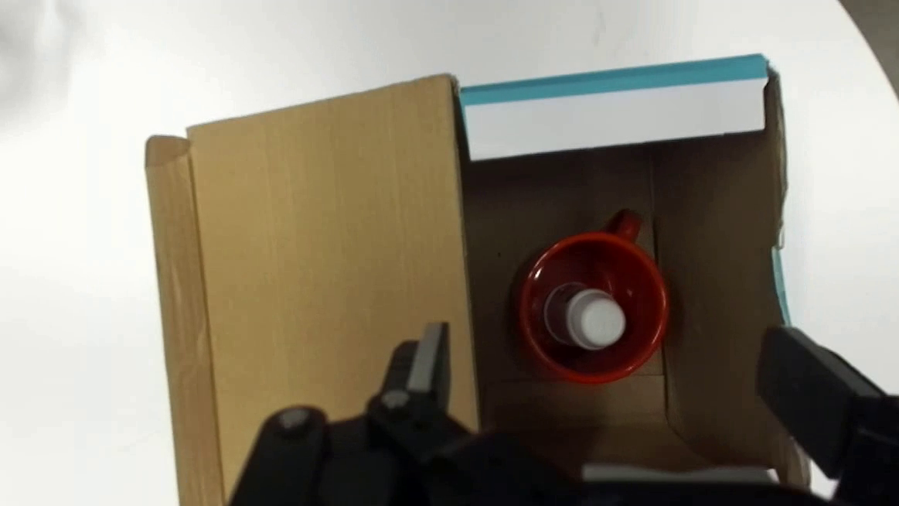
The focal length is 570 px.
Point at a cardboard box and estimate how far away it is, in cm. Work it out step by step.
Pixel: (345, 234)
Opposite edges: (164, 332), (772, 263)
Size in the image = √((772 − 164)² + (332 − 263)²) = 612 px
True size ≈ 30.1 cm
Distance = focal length × true size ÷ size in the image = 570 × 30.1 ÷ 612 = 28.0 cm
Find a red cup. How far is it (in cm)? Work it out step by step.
Pixel: (599, 260)
Opposite edges: (566, 237), (617, 378)
Size in the image = √((617 − 566)² + (378 − 237)²) = 150 px
True size ≈ 9.2 cm
Distance = focal length × true size ÷ size in the image = 570 × 9.2 ÷ 150 = 35.0 cm
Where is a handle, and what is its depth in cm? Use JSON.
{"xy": [620, 223], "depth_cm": 40.0}
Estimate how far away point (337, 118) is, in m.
0.264
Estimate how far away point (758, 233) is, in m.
0.278
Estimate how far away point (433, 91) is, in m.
0.252
